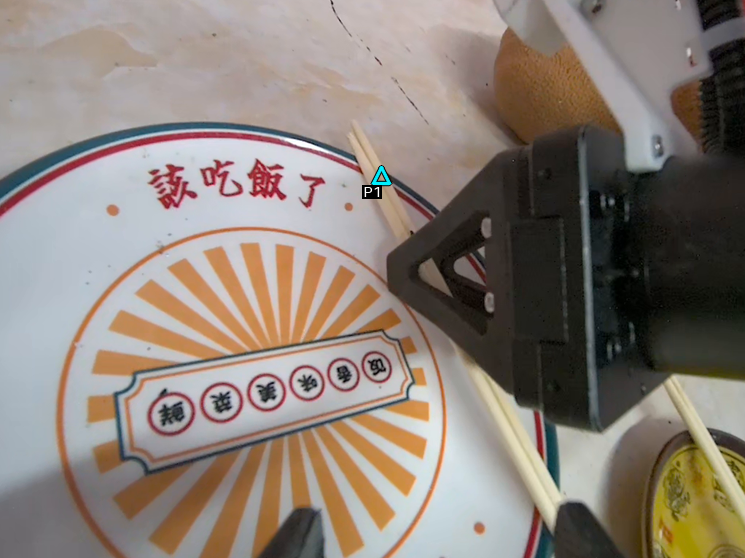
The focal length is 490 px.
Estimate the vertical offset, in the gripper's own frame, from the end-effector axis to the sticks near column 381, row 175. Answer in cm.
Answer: up by 1.6cm
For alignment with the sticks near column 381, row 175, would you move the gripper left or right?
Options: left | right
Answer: left
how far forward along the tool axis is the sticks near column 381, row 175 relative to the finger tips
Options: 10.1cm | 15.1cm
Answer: 15.1cm
